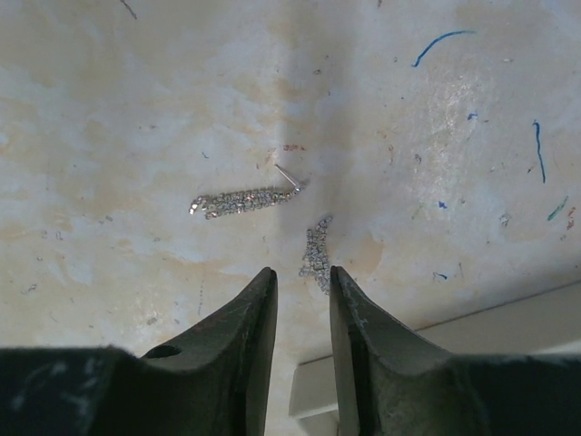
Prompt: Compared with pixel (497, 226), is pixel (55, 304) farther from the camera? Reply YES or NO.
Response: YES

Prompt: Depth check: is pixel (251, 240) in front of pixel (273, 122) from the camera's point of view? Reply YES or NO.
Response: NO

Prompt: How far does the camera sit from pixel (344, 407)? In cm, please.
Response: 9.7 cm

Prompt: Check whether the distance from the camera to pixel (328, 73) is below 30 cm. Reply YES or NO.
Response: YES

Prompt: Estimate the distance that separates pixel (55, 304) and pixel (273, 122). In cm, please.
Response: 15.0 cm

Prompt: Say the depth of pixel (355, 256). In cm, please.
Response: 16.7 cm

